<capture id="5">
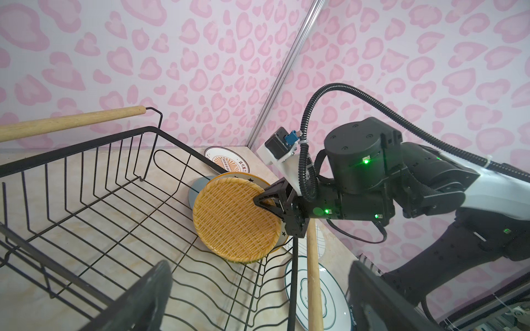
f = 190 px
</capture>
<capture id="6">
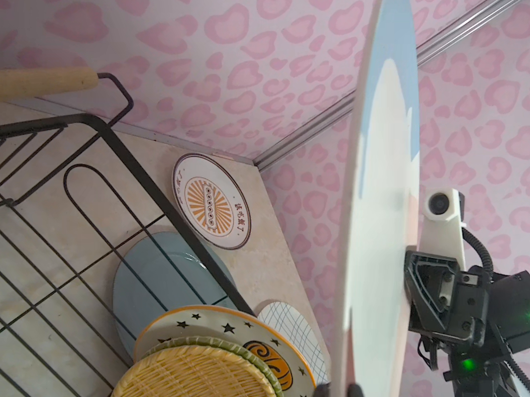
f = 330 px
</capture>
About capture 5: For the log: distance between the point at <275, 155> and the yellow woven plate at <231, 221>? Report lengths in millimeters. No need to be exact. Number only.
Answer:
186
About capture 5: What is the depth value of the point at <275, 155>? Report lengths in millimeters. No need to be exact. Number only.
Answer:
265
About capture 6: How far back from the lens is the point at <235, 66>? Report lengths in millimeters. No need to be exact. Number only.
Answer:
634
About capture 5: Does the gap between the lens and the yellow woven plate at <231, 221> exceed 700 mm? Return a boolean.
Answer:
False
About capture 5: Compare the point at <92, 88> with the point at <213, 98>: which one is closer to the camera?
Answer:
point at <92, 88>
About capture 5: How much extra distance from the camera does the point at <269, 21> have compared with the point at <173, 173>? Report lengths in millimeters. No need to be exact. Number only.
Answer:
105
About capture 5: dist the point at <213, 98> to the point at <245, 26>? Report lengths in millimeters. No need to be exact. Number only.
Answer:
263
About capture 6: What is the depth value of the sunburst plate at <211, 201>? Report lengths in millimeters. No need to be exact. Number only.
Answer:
716
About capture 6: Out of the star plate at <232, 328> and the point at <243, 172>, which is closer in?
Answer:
star plate at <232, 328>
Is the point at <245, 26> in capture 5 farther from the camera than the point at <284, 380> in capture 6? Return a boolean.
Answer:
True
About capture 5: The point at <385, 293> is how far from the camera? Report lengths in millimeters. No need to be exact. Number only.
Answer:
69
